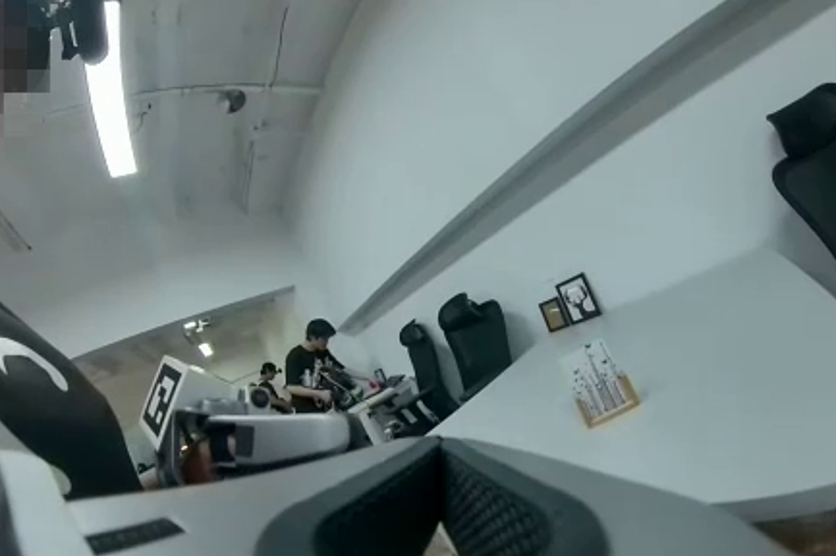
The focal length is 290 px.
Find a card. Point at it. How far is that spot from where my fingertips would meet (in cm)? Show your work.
Where the fingertips would meet: pixel (440, 436), depth: about 10.7 cm
Card: pixel (595, 373), depth: about 46.0 cm
Ahead = object depth - fingertip depth = 46.0 - 10.7 = 35.3 cm
Right of the fingertips: about 23.8 cm
Down from the fingertips: about 7.4 cm
Straight-line distance = sqrt(ahead^2 + right^2 + down^2) = sqrt(35.3^2 + 23.8^2 + 7.4^2) = 43.2 cm
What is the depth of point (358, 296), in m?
2.258
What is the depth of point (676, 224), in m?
0.887
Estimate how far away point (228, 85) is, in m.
1.249
